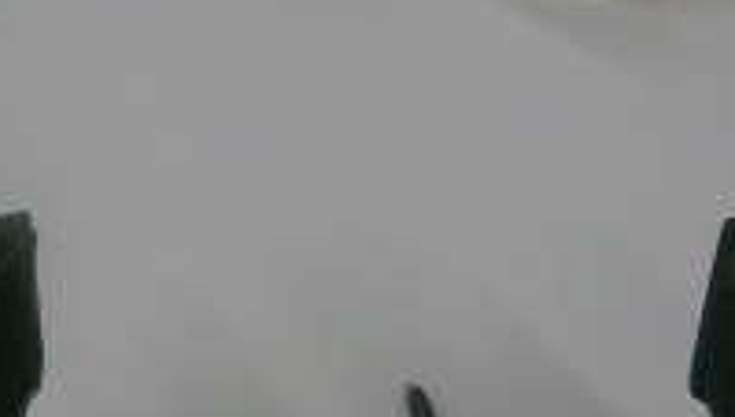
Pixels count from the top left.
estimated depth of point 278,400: 21.5 cm
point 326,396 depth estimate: 21.6 cm
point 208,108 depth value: 29.0 cm
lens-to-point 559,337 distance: 23.2 cm
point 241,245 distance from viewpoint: 24.9 cm
